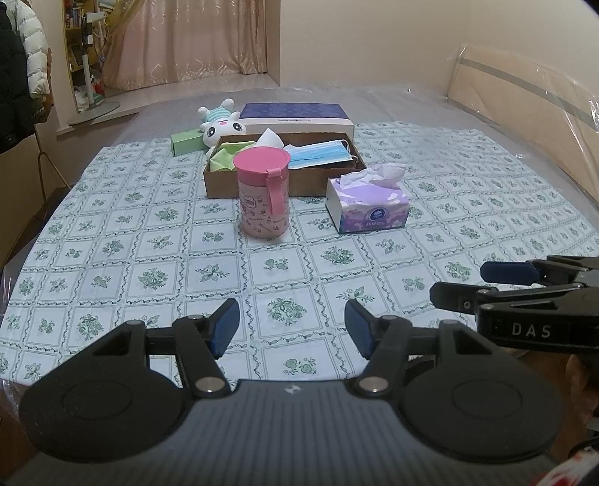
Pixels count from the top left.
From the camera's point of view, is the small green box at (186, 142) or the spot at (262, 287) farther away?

small green box at (186, 142)

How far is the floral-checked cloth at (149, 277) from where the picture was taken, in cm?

40.7

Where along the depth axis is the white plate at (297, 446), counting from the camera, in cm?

not found

